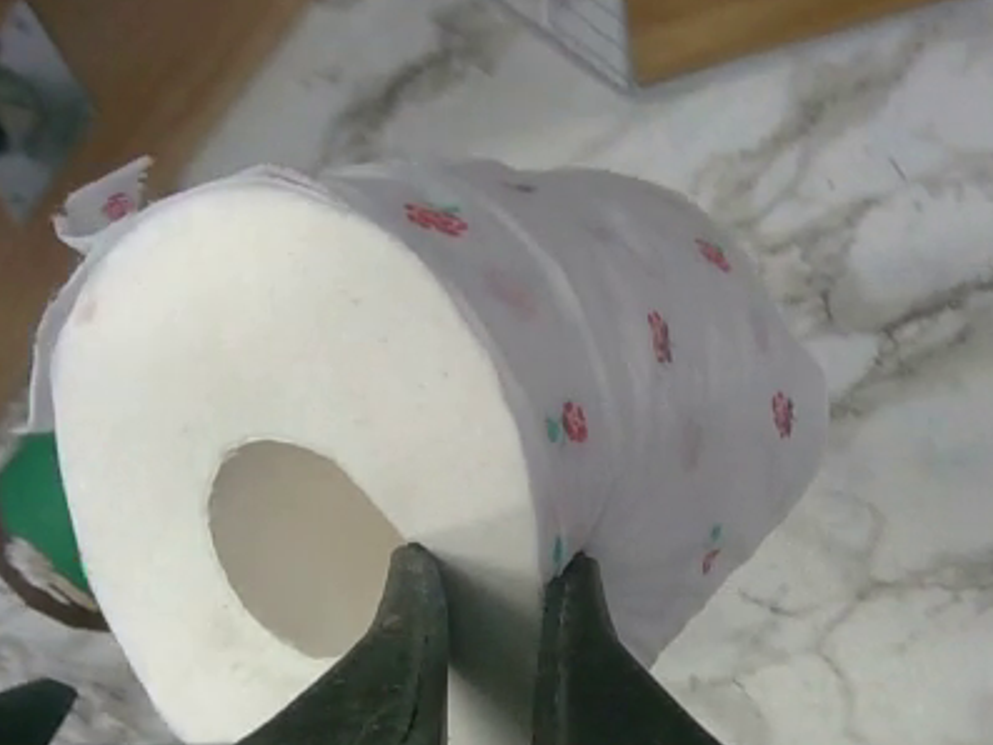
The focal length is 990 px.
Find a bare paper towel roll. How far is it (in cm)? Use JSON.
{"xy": [493, 366], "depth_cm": 12.5}
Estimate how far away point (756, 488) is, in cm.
20.2
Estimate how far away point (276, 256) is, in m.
0.135
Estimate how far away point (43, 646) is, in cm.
66.2
